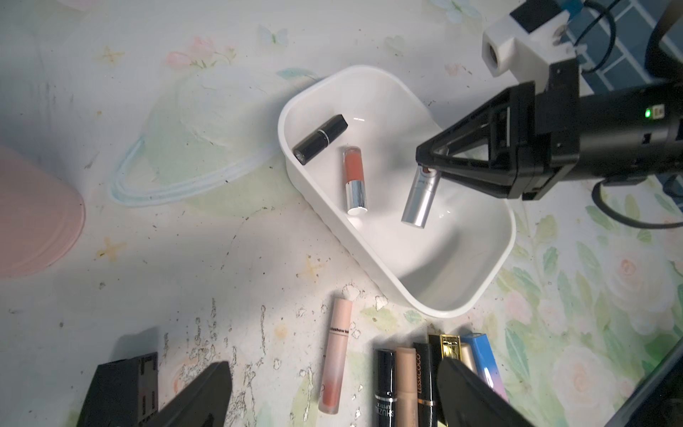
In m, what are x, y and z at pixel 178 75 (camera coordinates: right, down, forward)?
(-0.187, -0.171, 0.287)

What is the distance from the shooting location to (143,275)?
221mm

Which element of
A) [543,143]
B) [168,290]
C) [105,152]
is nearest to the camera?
[543,143]

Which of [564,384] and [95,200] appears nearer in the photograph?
[95,200]

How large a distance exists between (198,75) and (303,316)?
0.296 m

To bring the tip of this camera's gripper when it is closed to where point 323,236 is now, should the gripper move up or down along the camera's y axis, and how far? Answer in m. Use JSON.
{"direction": "up", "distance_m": 0.041}

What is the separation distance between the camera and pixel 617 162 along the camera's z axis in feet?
0.490

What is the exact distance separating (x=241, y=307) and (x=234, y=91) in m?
0.243

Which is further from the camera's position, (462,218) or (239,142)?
(462,218)

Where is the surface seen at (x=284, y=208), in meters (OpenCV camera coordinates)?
(-0.056, -0.020, 0.268)

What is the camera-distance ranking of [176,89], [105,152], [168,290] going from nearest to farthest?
[168,290] → [105,152] → [176,89]

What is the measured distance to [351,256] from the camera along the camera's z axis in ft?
0.885

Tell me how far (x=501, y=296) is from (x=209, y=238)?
1.139ft

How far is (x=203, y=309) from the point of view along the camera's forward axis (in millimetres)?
224

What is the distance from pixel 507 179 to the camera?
6.63 inches

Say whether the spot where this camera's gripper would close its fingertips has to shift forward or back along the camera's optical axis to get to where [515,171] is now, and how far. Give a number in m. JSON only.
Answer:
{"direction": "forward", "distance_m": 0.065}

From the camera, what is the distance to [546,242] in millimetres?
340

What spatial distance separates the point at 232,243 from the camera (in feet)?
0.808

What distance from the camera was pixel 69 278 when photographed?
0.208 m

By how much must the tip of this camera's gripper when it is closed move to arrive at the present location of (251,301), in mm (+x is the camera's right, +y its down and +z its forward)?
(-81, 17, 140)

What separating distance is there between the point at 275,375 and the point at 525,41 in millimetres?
329

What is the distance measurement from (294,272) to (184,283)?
0.103 metres

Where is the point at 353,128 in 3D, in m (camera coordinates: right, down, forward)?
(0.026, -0.124, 0.319)

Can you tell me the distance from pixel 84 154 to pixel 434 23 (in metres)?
0.547

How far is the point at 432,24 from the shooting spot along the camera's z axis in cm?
43.0

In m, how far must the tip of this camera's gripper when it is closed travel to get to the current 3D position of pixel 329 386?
0.151
